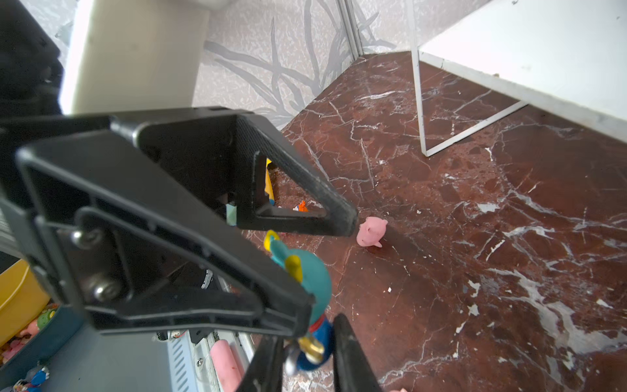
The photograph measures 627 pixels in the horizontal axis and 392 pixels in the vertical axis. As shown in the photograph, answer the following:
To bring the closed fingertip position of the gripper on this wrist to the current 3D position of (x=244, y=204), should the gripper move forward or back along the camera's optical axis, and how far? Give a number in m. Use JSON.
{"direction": "forward", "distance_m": 0.043}

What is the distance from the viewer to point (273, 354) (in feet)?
0.23

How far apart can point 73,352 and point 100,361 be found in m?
0.12

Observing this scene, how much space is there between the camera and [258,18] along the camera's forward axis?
0.60 metres

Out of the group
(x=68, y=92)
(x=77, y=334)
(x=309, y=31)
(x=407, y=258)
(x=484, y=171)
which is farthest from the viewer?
(x=309, y=31)

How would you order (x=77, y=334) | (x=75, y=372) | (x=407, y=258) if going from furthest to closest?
(x=77, y=334)
(x=75, y=372)
(x=407, y=258)

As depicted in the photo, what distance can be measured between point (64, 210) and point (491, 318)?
31.6 centimetres

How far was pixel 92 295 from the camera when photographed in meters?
0.07

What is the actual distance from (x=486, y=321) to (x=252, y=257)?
0.882ft

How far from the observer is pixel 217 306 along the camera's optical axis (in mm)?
72

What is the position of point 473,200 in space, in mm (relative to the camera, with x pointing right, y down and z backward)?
(224, 4, -294)

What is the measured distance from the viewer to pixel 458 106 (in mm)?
408

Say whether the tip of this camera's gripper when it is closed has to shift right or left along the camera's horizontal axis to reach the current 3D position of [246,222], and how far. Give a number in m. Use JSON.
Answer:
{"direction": "left", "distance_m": 0.037}

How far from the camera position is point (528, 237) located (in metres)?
0.24

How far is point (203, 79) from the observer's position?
22.94 inches

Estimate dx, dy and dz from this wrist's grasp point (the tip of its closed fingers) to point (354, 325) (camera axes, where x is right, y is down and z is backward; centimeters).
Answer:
(6.1, 9.5, -17.3)

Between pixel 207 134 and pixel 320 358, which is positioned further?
pixel 207 134

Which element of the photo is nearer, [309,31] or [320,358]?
[320,358]

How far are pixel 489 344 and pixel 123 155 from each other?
303 millimetres

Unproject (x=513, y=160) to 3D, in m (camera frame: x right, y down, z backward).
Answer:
(0.284, -0.047, -0.301)

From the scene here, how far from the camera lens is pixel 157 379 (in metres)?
0.34

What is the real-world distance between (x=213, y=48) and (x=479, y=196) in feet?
2.14

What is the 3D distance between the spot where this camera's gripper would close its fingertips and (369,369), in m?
0.04

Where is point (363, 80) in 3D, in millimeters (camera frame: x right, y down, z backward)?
(168, -314, -633)

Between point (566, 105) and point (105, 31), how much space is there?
24.9 cm

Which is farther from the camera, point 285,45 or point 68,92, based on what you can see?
point 285,45

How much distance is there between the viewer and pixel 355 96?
1.968ft
